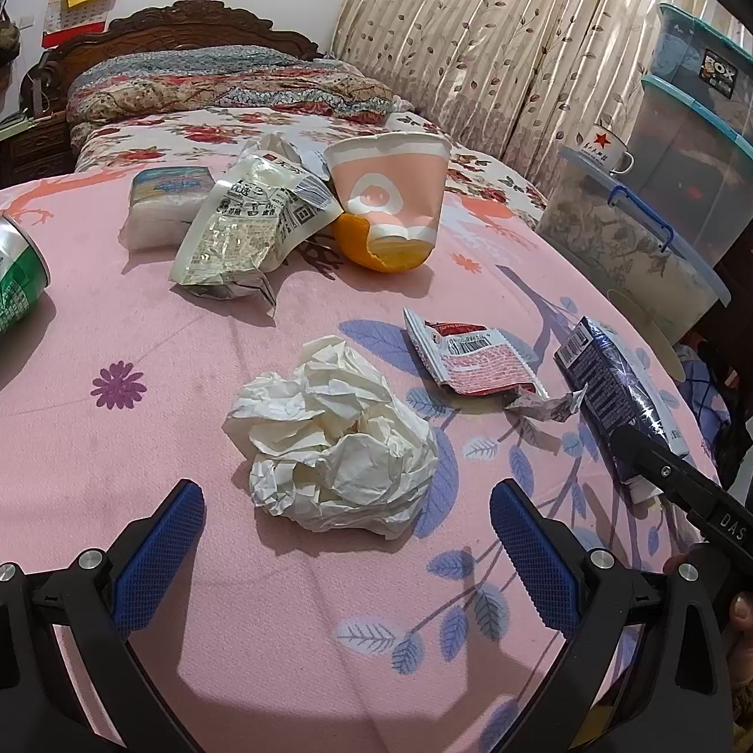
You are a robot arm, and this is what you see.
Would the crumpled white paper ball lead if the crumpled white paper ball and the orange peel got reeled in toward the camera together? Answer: Yes.
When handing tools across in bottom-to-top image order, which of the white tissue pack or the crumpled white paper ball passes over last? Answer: The white tissue pack.
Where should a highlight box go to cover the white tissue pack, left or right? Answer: Left.
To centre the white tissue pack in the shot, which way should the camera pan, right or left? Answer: Left.
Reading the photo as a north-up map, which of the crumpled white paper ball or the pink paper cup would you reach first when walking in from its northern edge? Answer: The pink paper cup.
